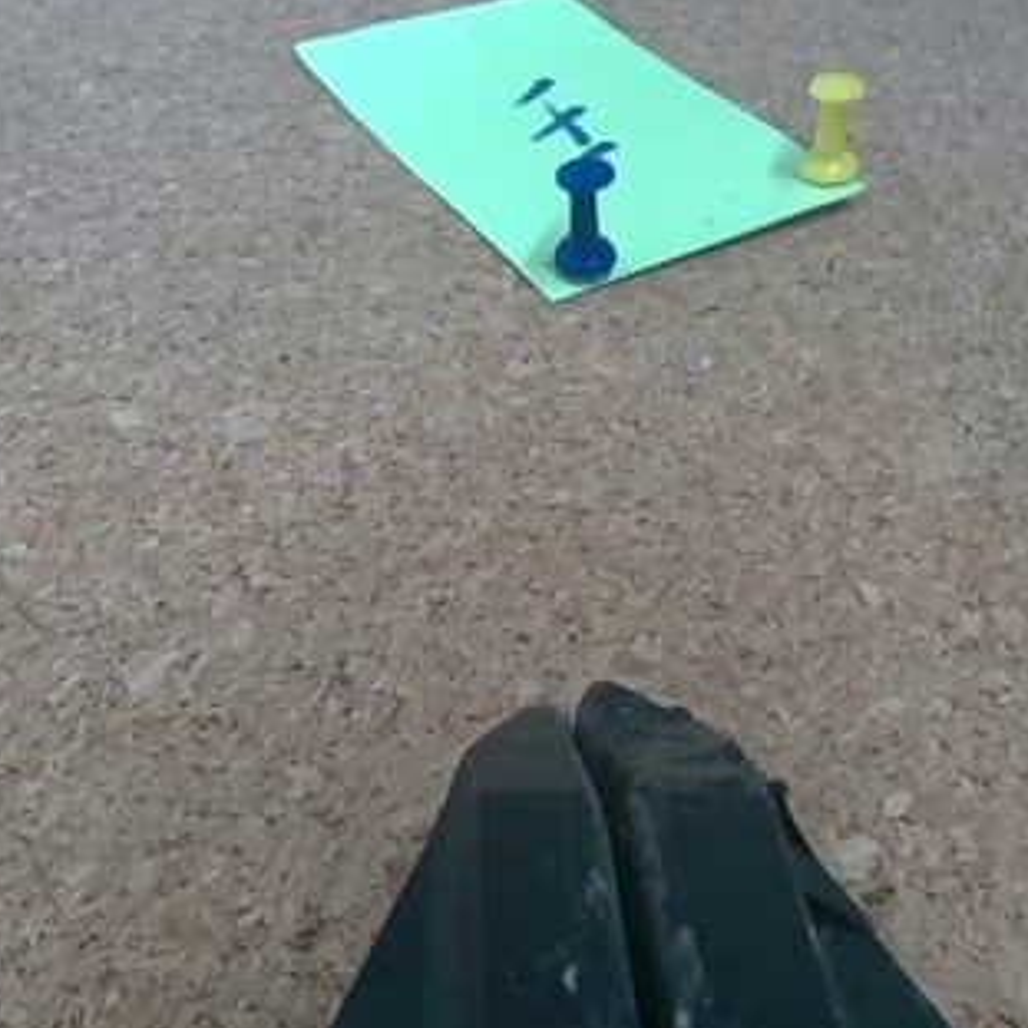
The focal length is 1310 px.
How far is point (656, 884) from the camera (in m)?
0.07
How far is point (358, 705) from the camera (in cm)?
11.2
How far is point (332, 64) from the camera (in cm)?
19.4
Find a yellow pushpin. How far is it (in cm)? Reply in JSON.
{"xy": [834, 127], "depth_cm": 17.0}
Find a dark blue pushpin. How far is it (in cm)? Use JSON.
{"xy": [583, 216], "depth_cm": 15.6}
